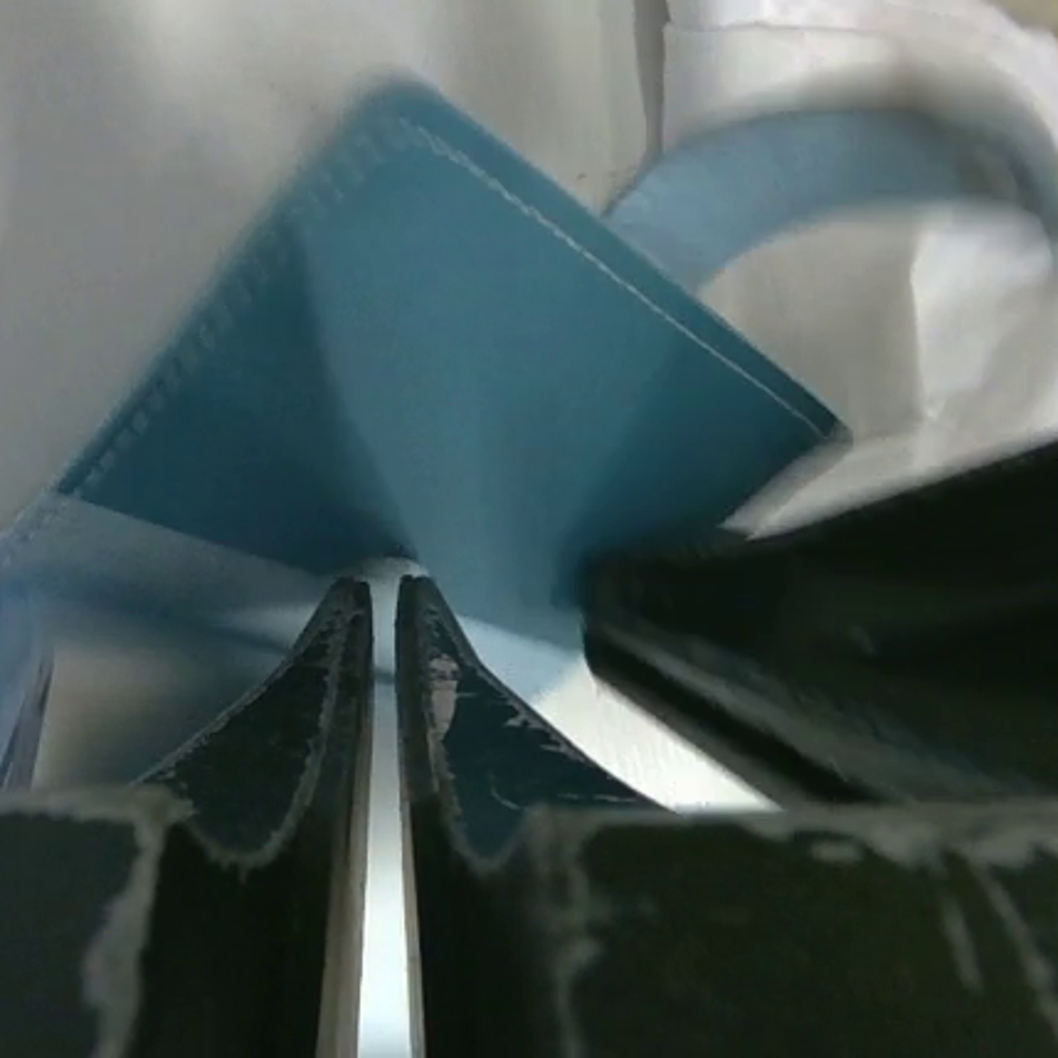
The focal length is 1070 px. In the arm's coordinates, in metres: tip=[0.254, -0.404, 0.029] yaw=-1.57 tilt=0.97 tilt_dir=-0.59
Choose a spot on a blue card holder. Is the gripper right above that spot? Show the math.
Blue card holder: at (447, 393)
Spot straight below the gripper: (307, 579)
Error right in the image ≈ 0.011 m
Error up in the image ≈ 0.028 m
Image right, in the arm's axes = (cos(yaw), sin(yaw)) = (cos(-1.57), sin(-1.57)) = (0.001, -1.000)
Image up, in the arm's axes = (-sin(yaw), cos(yaw)) = (1.000, 0.001)
Move = error right × image right + error up × image up = 0.011 × (0.001, -1.000) + 0.028 × (1.000, 0.001) = (0.028, -0.011) m
Goal = tip + move = (0.254, -0.404) + (0.028, -0.011) = (0.282, -0.415) m
Distance to move = √(0.028² + (-0.011)²) = 0.030 m
Lined up (within 0.02 m)? 0.030 ≥ 0.02, so no
